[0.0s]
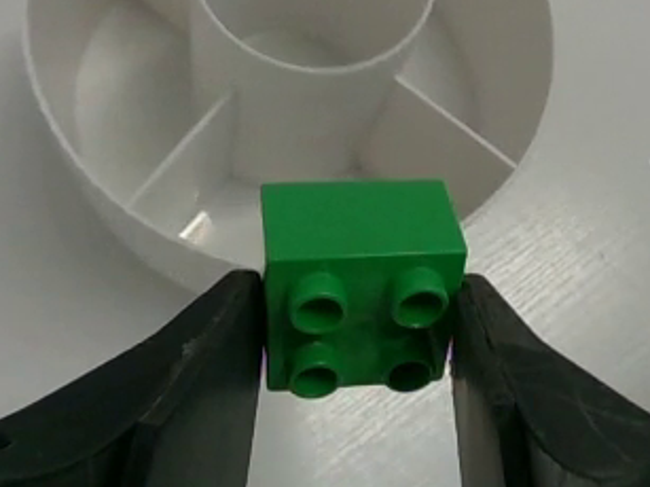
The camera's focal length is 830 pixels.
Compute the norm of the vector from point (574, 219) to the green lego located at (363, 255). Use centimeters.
21.7 centimeters
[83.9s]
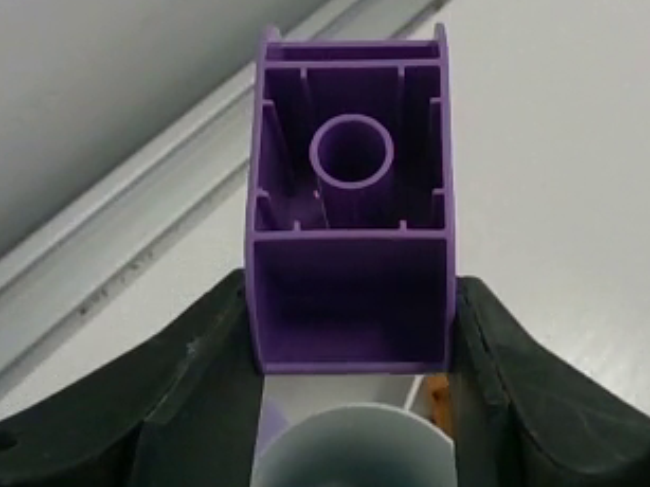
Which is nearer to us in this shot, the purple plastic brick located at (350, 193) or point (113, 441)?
point (113, 441)
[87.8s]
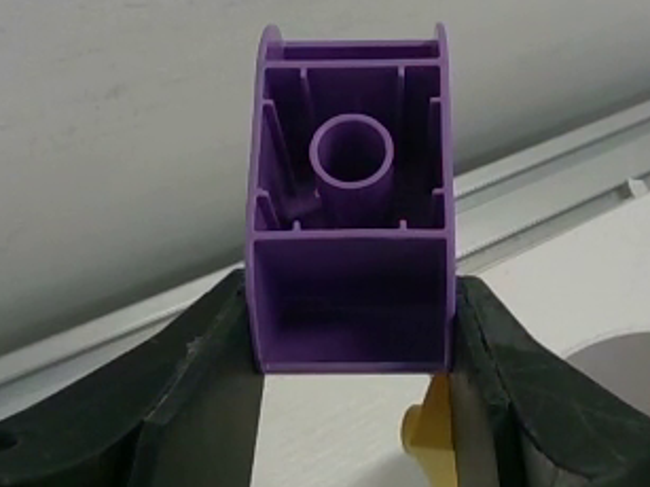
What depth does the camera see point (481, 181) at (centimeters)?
42.2 centimeters
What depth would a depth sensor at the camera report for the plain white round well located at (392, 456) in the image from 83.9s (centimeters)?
22.4 centimeters
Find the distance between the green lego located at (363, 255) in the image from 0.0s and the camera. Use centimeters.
12.6 centimeters
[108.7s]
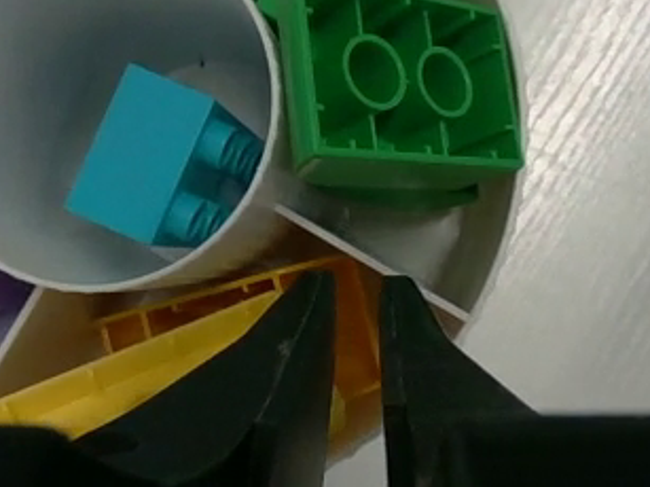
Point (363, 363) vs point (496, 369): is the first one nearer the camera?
yes
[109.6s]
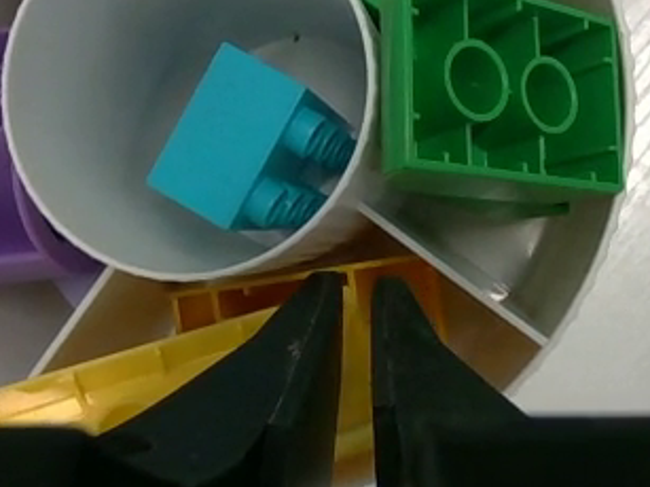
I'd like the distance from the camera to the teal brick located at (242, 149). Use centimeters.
15.4 centimeters
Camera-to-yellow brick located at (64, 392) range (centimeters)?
14.7 centimeters
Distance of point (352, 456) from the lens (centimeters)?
15.3 centimeters
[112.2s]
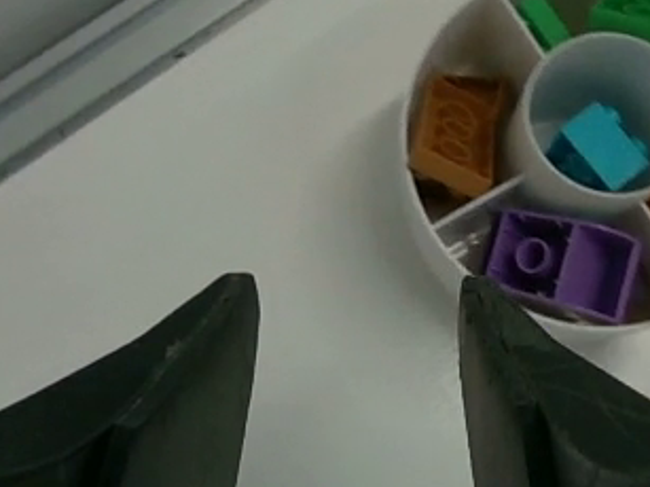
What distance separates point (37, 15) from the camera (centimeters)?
44.5 centimeters
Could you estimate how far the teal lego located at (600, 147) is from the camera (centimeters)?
30.1 centimeters
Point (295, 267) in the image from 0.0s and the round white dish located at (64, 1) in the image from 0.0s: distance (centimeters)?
16.5 centimeters
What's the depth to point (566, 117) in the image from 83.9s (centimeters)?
40.6 centimeters
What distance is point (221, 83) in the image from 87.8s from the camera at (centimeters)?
30.0 centimeters
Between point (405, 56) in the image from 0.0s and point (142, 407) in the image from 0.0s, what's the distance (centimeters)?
13.7 centimeters
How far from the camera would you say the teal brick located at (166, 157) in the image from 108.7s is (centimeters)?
15.9 centimeters
